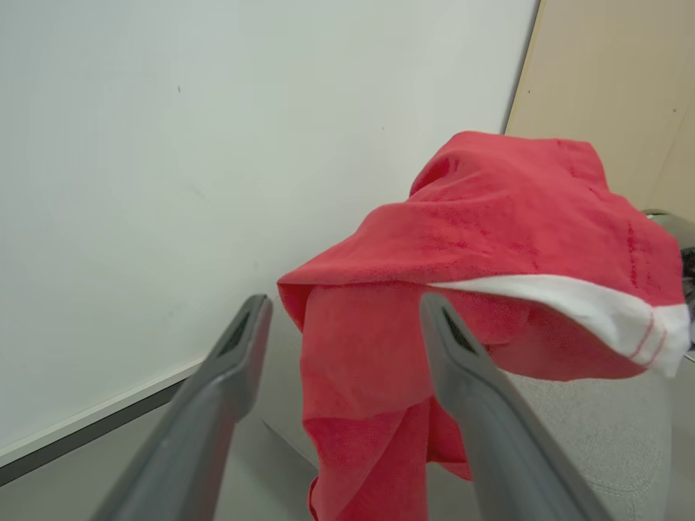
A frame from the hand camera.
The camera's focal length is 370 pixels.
[request] Does the camera see the spot at pixel (164, 22) at a greater distance than the spot at pixel (192, 346)? Yes or no?
[reply] No.
[request] Could you figure out which of the spot at pixel (298, 109) and the spot at pixel (611, 59) is farther away?
[reply] The spot at pixel (611, 59).
[request] camera to the spot at pixel (278, 193) distance pls
Round it.
[reply] 0.80 metres.
[request] Distance of the spot at pixel (10, 416) from the lens? Round it.
[reply] 0.52 metres.
[request] depth from camera for the spot at pixel (19, 332)
Round it.
[reply] 0.50 metres.
